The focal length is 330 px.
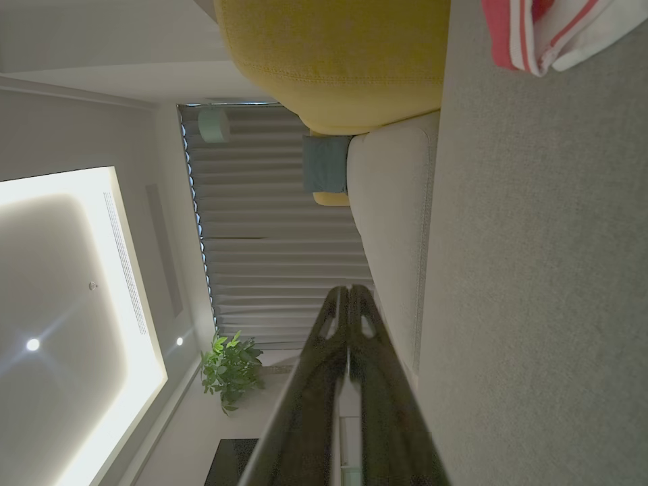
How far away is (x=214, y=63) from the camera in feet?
5.856

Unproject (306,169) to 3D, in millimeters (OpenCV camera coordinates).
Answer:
(-146, -617, 2872)

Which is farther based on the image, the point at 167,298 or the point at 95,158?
the point at 167,298

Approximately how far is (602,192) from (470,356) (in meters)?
0.168

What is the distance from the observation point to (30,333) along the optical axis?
7.199 ft

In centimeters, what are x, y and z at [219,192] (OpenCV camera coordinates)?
(-116.3, -55.3, 384.7)

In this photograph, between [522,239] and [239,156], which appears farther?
[239,156]

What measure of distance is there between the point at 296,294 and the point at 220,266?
0.977 meters

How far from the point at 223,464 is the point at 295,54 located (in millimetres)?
3221

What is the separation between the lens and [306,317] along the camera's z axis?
421.4 centimetres

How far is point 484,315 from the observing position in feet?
0.780

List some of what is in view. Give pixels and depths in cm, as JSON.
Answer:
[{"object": "garment", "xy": [555, 31], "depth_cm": 15.0}]

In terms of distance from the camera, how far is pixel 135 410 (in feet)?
10.337

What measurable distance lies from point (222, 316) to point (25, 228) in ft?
7.908

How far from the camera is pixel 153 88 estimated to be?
100.78 inches

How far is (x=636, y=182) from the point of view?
0.121 metres

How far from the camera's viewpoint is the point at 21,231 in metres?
2.167

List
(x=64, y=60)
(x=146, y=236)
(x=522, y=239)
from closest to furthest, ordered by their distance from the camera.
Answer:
(x=522, y=239) → (x=64, y=60) → (x=146, y=236)
